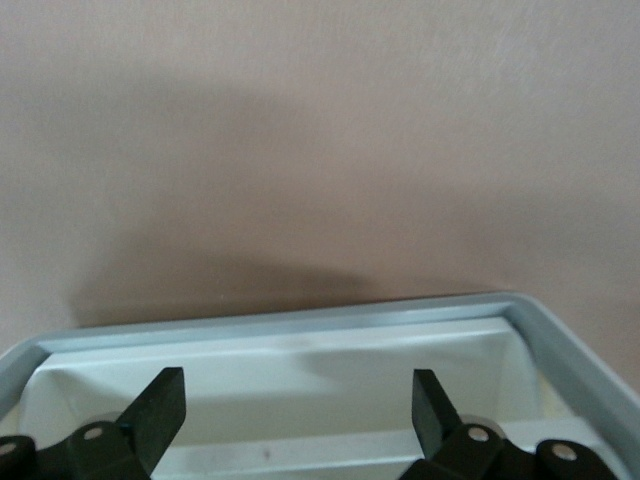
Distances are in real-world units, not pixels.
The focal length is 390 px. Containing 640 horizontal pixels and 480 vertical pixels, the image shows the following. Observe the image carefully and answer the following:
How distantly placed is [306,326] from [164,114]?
0.126 m

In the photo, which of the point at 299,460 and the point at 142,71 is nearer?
the point at 299,460

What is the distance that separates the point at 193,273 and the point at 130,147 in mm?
72

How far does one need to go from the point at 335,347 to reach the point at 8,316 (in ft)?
0.643

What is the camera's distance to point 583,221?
7.76 inches

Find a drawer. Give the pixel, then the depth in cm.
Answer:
(300,380), 20.2 cm

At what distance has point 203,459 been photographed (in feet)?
0.457

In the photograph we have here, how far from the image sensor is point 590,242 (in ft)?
0.660

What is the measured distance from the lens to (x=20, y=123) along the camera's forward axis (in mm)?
184

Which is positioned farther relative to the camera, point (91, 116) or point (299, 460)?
point (91, 116)

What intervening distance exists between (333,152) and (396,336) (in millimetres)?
97

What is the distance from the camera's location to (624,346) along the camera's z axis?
22.6cm

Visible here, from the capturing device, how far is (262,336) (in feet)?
0.667

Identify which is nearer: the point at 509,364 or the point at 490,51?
the point at 490,51

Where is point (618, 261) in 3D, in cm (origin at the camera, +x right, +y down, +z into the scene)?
(15.8, 0.9, 20.5)

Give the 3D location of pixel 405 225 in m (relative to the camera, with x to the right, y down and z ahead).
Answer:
(0.042, -0.010, 0.200)

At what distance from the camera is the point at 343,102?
17.7 centimetres

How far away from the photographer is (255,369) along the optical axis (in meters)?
0.199
